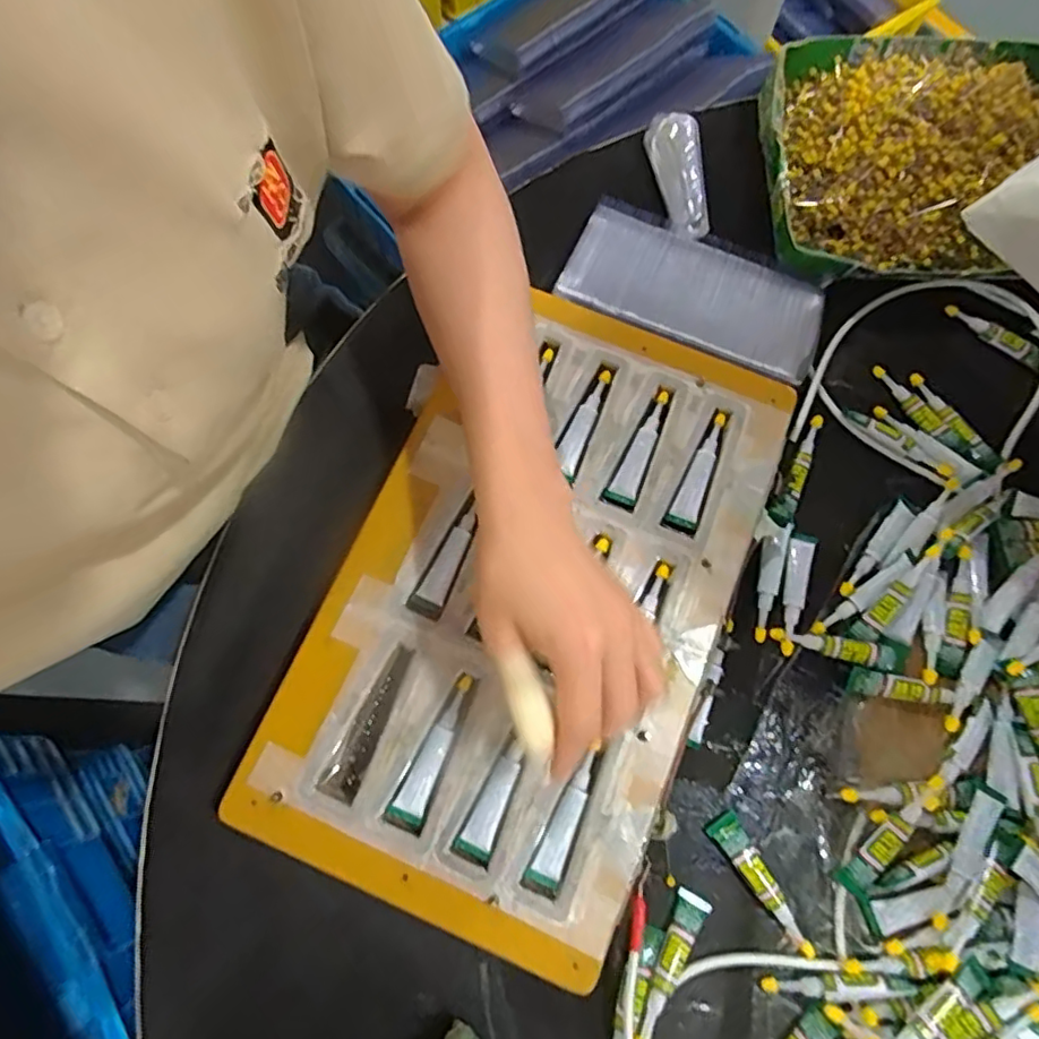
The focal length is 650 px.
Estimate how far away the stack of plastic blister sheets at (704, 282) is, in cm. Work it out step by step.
Edge pixels: (574, 246), (817, 343)
Physical span ≈ 19.4 cm
Span in the image = √((817 - 574)² + (343 - 246)²) = 262 px
Depth = focal length · physical span / span in the image = 650 · 19.4 / 262 = 48.1 cm
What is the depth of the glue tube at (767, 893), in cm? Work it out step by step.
Edge pixels: (718, 814), (804, 956)
Physical span ≈ 9.9 cm
Span in the image = √((804 - 718)² + (956 - 814)²) = 166 px
Depth = focal length · physical span / span in the image = 650 · 9.9 / 166 = 38.8 cm
